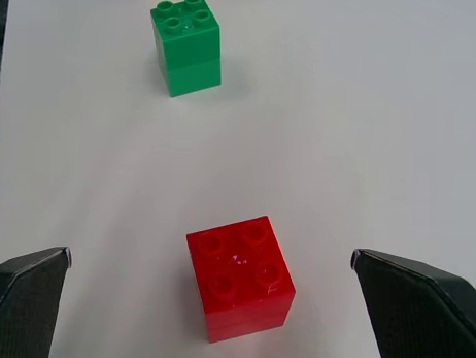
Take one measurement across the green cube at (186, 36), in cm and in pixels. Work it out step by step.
True size ~ 4.5 cm
Opposite edges: (179, 4), (199, 89)
Size in the image = sqrt((199 - 179)**2 + (89 - 4)**2) = 87 px
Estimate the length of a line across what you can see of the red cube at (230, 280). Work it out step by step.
True size ~ 2.9 cm
Opposite edges: (198, 288), (287, 267)
Size in the image = sqrt((287 - 198)**2 + (288 - 267)**2) = 91 px
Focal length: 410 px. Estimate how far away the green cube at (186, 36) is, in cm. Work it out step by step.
Depth = focal length * true size / size in the image = 410 * 4.5 / 87 = 21.2 cm
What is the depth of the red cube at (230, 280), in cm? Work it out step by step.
Depth = focal length * true size / size in the image = 410 * 2.9 / 91 = 13.1 cm
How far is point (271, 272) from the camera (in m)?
0.130
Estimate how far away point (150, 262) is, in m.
0.177
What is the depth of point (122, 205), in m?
0.197
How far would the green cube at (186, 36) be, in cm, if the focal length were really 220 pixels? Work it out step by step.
Depth = focal length * true size / size in the image = 220 * 4.5 / 87 = 11.4 cm
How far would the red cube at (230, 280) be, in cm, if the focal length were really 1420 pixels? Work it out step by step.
Depth = focal length * true size / size in the image = 1420 * 2.9 / 91 = 45.3 cm
